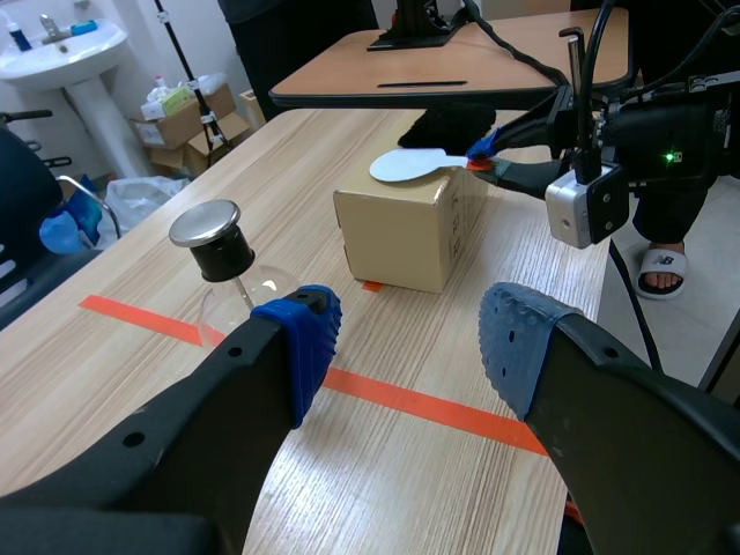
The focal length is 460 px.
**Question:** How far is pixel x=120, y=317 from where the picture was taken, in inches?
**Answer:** 19.0

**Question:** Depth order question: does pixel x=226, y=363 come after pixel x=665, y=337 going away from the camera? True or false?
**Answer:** False.

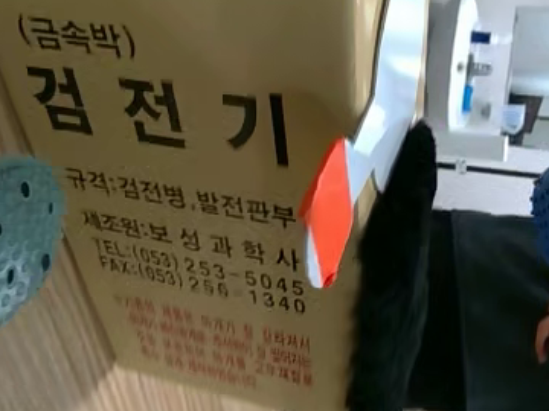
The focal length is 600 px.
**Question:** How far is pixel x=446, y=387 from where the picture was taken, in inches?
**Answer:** 40.2

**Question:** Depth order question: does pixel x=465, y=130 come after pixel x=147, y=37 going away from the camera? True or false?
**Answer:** True.

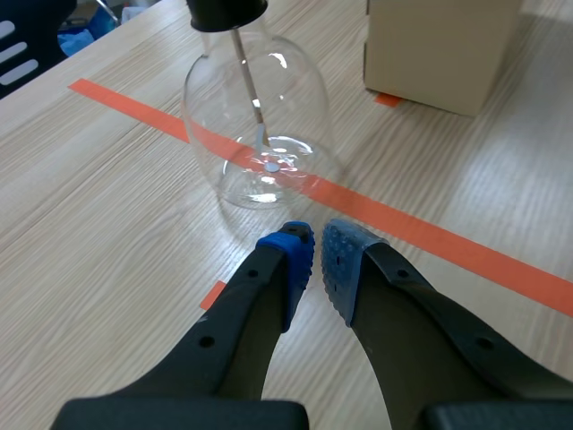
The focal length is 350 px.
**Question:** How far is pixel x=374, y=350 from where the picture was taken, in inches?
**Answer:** 4.1

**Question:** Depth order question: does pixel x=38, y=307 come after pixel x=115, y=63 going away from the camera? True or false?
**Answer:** False.

